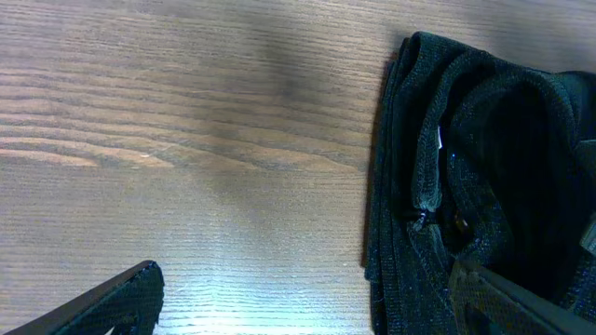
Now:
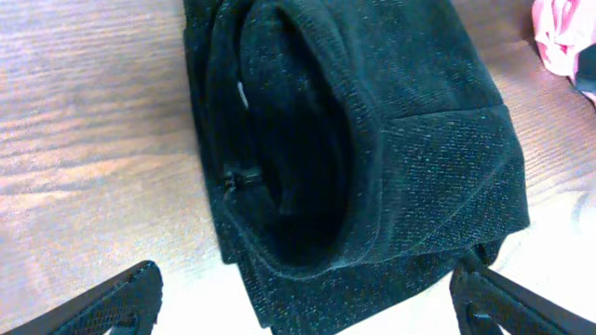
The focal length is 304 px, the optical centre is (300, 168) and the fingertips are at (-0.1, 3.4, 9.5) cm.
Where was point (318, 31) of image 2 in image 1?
[565, 110]
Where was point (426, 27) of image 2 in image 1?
out of view
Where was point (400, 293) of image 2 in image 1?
out of view
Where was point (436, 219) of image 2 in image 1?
out of view
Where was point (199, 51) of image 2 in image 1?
[418, 89]
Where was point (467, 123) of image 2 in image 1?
out of view
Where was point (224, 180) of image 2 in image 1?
[418, 210]
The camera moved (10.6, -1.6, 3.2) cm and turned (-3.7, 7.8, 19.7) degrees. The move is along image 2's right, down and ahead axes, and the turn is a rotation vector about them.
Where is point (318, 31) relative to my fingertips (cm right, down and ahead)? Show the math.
Same point in image 1: (565, 110)
Lens distortion: small
With the camera's turn undone = (565, 110) rotated by (3.7, -7.8, -19.7) degrees = (471, 23)
Parallax in x = 471 - 318 = 153 px
Pixels from centre = 471 - 300 = 171 px
Depth = (focal length * move right - pixels from centre * move ahead) / parallax = (304 * 10.6 - 171 * 3.2) / 153 = (3222.4 - 547.2) / 153 = 2675.2 / 153 = 17.5 cm
Right of the camera = (x - centre x) * depth / focal length = (318 - 300) * 17.5 / 304 = 1.0 cm
Down from the camera = (y - centre y) * depth / focal length = (31 - 168) * 17.5 / 304 = -7.9 cm
Offset = (right, down, depth) - fingertips = (1.0, -7.9, 17.5) - (-0.1, 3.4, 9.5) = (1.1, -11.3, 8.0) cm
Between the fingers? no
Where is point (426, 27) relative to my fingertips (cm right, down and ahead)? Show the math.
Same point in image 1: out of view, so can't triangulate
Estimated depth ≈ 25.3 cm
Right of the camera ≈ 10.6 cm
Down from the camera ≈ -11.9 cm
Offset = (right, down, depth) - fingertips = (10.6, -11.9, 25.3) - (-0.1, 3.4, 9.5) = (10.7, -15.3, 15.8) cm
Between the fingers? no
